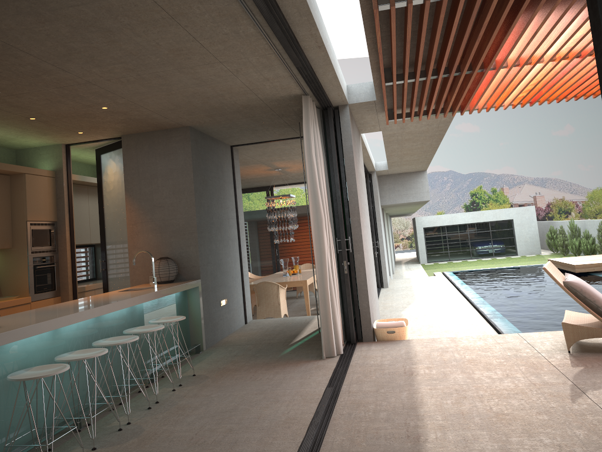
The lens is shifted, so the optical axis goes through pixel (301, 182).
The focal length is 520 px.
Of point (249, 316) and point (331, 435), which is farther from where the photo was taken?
point (249, 316)

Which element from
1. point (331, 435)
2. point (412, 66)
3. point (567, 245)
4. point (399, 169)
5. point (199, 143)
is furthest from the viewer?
point (567, 245)

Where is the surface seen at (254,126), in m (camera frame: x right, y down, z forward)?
(-0.66, -0.80, 7.42)

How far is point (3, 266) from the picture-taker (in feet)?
21.9

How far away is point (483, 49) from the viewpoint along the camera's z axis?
4486 mm

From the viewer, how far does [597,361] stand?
15.3 feet

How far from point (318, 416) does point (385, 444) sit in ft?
2.25

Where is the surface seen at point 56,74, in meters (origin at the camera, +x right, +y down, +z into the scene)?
(-2.15, -0.95, 4.57)

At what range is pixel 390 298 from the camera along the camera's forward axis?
12280 millimetres

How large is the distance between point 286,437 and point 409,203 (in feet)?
46.0

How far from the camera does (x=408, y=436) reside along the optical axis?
3387 millimetres

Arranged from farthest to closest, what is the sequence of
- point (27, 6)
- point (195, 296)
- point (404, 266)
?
point (404, 266), point (195, 296), point (27, 6)

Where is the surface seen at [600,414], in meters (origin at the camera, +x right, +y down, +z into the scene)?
(1.99, 1.54, 3.46)

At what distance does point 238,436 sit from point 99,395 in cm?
170

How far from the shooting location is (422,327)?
8.44 meters

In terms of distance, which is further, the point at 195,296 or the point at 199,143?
the point at 199,143

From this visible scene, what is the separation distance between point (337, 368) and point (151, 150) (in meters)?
3.83

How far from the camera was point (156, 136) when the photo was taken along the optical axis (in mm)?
7093

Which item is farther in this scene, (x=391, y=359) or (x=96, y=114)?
(x=96, y=114)

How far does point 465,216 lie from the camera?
101 ft

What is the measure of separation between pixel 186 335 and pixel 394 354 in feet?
8.69

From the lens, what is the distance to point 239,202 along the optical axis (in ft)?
29.1

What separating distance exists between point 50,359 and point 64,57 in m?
2.40
